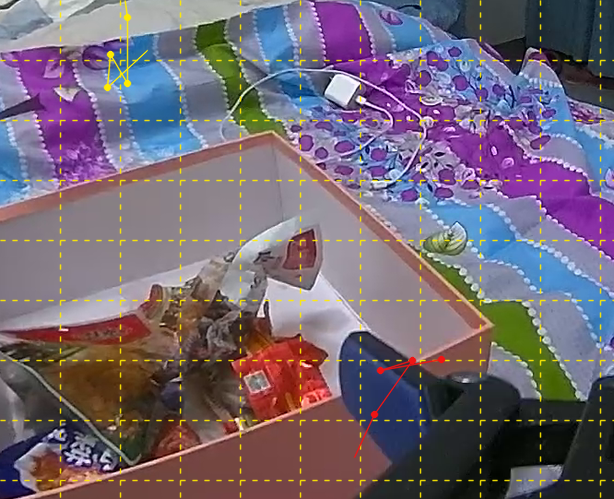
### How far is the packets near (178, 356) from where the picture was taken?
47.8 cm

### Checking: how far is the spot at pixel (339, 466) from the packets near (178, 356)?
15.1 cm

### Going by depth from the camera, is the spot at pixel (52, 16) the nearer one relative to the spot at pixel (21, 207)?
no

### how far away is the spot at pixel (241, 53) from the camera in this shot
95.5 cm

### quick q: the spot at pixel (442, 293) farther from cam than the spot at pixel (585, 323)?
no

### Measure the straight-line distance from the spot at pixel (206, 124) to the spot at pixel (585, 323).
58.2 cm

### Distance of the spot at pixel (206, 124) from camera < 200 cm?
yes

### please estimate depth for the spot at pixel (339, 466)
39.0 cm

